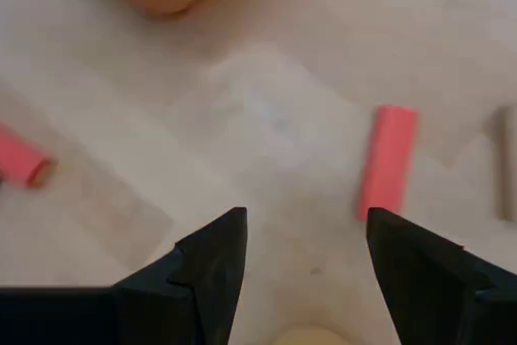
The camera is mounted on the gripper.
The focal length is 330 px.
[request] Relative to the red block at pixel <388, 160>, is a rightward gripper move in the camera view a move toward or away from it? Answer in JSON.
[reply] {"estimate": "toward"}
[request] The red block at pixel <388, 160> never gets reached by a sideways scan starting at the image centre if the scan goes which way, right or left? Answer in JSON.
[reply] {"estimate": "left"}
